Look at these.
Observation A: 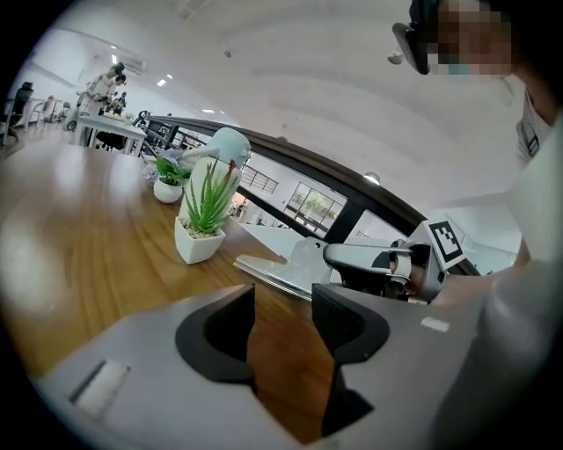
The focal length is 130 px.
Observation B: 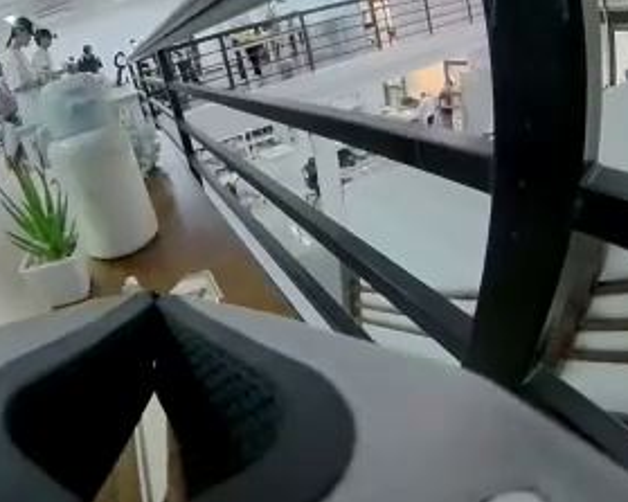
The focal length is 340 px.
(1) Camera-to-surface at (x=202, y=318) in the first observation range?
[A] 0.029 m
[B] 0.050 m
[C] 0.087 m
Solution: [B]
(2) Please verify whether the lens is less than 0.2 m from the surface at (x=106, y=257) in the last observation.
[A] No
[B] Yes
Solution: [A]
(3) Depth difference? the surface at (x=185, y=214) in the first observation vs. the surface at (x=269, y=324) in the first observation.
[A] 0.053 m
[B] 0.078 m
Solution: [A]
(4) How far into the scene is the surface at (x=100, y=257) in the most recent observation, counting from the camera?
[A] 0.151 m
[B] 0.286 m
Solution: [B]
